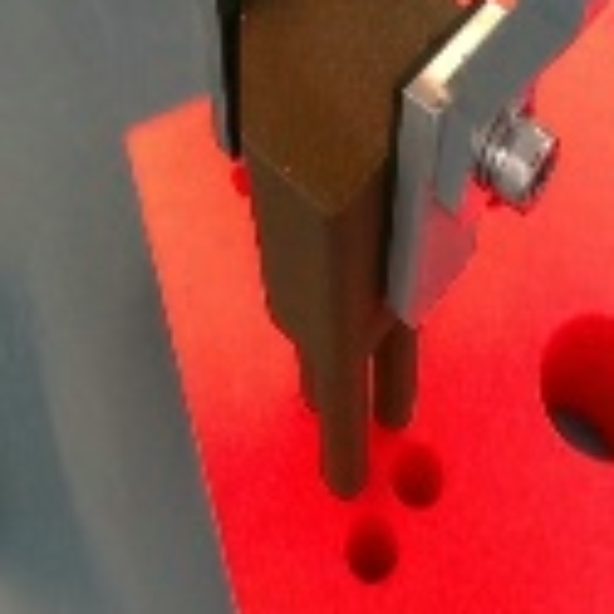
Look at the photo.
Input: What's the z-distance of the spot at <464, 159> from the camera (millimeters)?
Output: 118 mm
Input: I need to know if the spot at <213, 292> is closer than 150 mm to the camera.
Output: No
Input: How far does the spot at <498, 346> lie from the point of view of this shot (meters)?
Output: 0.224 m
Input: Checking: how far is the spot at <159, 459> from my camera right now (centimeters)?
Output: 27.0 cm
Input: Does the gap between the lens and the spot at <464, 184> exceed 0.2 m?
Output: No
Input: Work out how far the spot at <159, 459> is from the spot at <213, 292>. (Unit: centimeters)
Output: 6.0 cm
